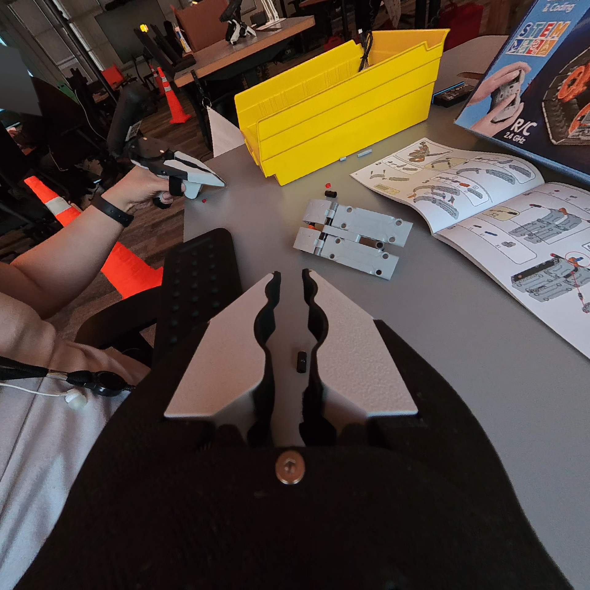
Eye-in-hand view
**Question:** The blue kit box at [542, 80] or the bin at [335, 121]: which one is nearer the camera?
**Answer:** the blue kit box

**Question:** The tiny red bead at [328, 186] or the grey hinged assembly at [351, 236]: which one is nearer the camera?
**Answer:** the grey hinged assembly

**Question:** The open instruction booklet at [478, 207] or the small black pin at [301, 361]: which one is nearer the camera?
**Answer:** the small black pin

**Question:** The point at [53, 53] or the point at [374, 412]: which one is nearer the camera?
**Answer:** the point at [374, 412]

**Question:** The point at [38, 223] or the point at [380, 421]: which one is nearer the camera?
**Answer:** the point at [380, 421]

